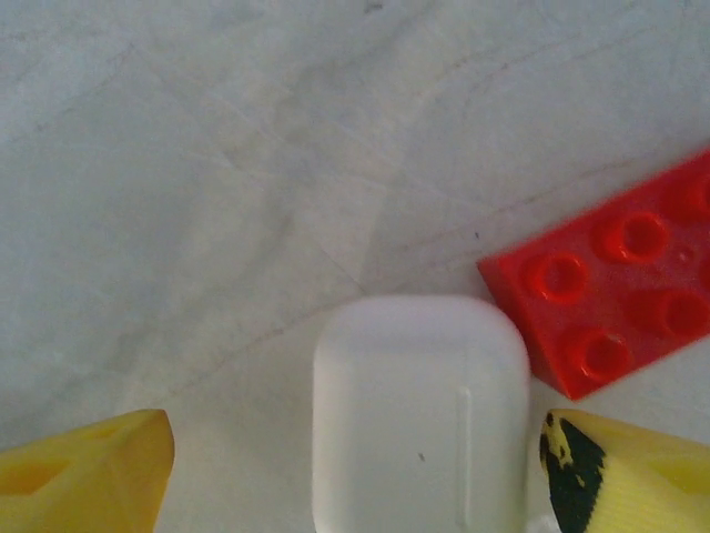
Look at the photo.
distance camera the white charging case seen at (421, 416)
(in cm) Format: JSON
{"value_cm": 8.3}

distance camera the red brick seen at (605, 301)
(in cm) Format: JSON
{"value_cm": 8.3}

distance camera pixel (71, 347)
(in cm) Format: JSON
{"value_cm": 10.9}

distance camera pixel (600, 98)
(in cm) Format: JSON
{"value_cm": 10.2}

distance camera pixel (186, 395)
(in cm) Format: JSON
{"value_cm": 10.7}

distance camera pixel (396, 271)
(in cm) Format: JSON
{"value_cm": 10.4}

